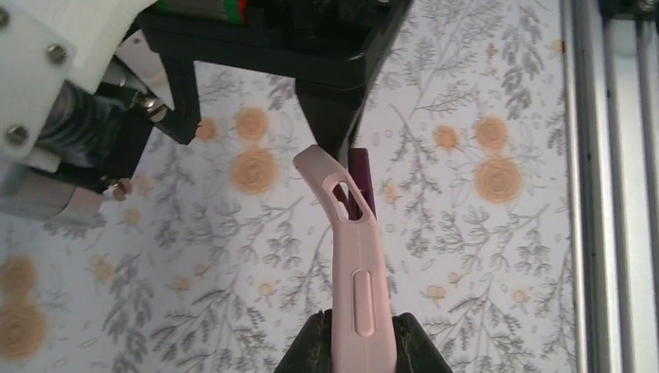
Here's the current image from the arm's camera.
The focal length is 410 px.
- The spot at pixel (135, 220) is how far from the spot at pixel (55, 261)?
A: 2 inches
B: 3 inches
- B: 3 inches
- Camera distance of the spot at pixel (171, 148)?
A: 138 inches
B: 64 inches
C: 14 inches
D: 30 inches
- C: 14 inches
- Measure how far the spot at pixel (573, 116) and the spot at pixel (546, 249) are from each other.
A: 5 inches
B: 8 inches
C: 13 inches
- A: 5 inches
